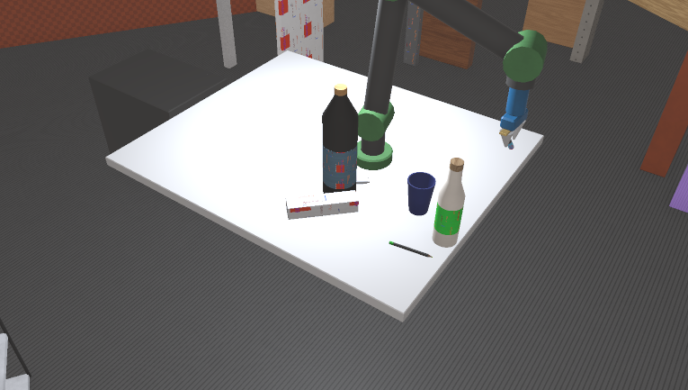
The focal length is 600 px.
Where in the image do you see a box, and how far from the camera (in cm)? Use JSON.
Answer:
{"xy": [322, 204], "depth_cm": 150.1}

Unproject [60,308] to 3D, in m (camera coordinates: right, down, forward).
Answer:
(-1.064, 0.426, 2.243)

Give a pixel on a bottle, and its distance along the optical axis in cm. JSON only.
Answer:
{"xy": [450, 206], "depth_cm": 136.3}

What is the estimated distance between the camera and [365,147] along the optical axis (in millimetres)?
1660

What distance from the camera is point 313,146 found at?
1.76 metres

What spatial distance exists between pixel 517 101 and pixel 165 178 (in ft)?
3.06

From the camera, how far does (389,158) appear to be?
167.6 centimetres

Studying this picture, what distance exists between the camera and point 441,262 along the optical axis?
55.30 inches

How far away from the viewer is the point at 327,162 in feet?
4.94

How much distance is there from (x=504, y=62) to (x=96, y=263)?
182.0 cm

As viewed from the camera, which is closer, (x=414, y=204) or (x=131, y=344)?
(x=414, y=204)

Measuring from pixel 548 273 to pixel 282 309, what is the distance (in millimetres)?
1061

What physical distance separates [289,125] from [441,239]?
0.66 metres

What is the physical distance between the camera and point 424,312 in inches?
88.84

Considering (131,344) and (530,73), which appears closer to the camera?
(530,73)

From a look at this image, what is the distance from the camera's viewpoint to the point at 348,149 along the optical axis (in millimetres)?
1472

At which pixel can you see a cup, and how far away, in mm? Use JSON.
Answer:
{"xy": [420, 195], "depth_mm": 1479}

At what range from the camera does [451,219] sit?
54.57 inches

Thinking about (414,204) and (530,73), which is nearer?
(530,73)

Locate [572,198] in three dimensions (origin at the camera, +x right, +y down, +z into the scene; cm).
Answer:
(104.4, 1.6, 278.8)
